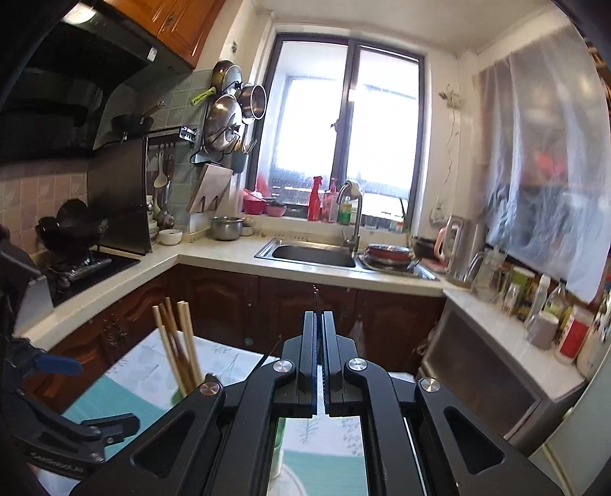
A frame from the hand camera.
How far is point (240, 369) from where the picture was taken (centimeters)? Point (240, 369) sits about 49.7 cm away.
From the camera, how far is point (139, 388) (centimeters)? That's 34.3 cm.
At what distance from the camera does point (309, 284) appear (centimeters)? 95.3 cm.
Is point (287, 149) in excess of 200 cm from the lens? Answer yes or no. No.
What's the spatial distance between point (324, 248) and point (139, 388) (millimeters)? 1147 mm or so.
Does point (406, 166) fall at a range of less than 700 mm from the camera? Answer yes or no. No.
